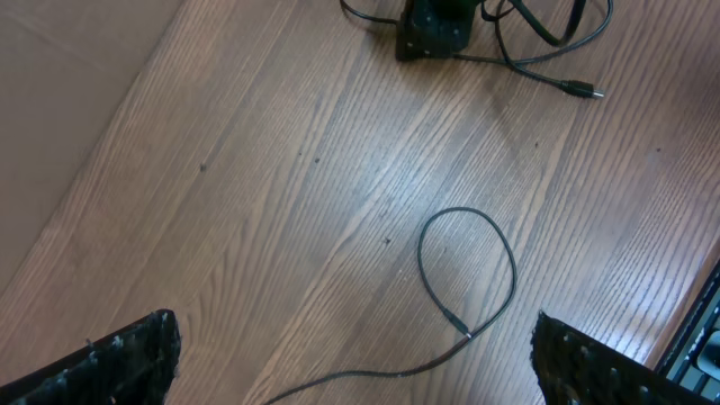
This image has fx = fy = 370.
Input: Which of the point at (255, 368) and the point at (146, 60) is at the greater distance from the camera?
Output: the point at (146, 60)
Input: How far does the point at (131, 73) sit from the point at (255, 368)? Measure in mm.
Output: about 439 millimeters
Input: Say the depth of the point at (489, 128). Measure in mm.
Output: about 442 millimeters
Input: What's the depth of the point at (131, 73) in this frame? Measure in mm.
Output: about 512 millimeters
